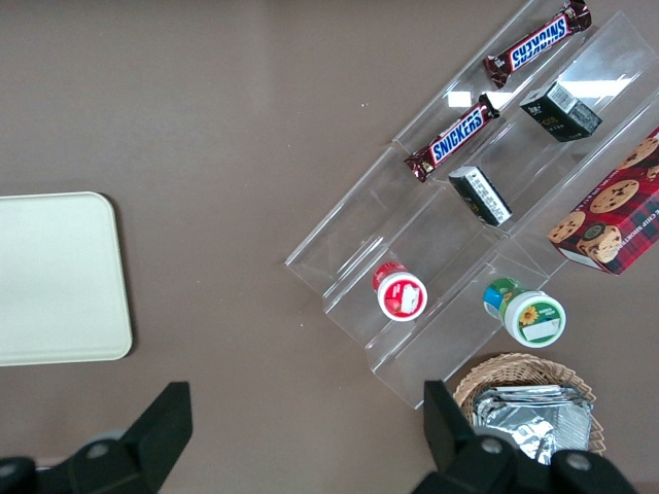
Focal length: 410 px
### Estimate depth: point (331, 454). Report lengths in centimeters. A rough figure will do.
about 66 centimeters

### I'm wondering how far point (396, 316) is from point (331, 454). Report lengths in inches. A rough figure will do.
about 15 inches

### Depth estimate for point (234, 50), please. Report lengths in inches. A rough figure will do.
about 22 inches

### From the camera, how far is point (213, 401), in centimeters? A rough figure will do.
about 65 centimeters

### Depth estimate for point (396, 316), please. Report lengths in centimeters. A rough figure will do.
about 40 centimeters

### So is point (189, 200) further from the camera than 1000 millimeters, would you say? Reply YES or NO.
NO

